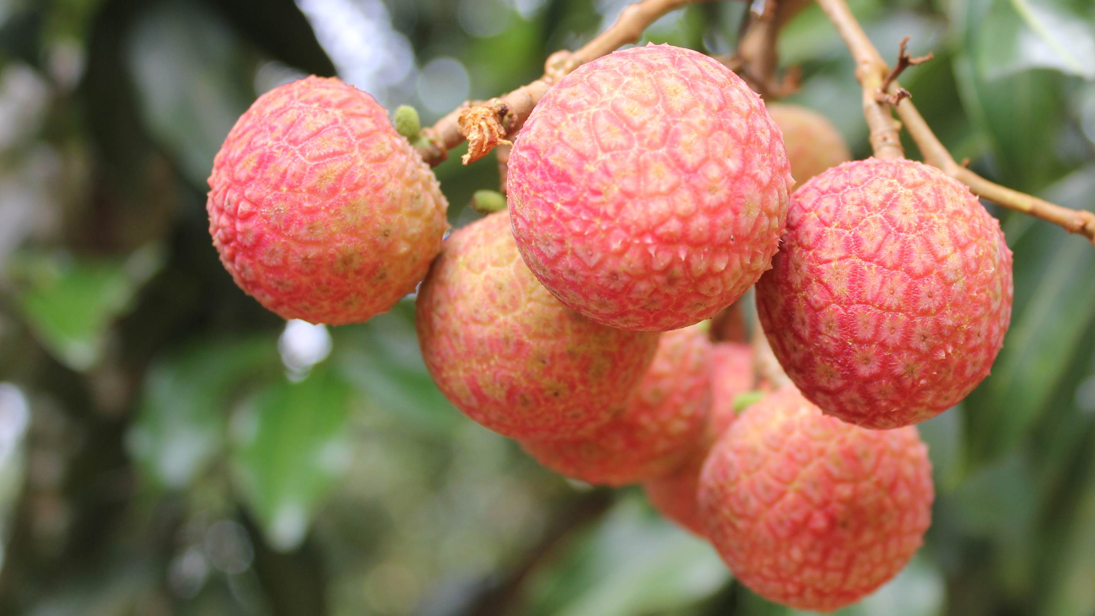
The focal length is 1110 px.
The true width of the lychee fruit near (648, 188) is 3.4 cm.
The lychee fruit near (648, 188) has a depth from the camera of 13.2 cm.
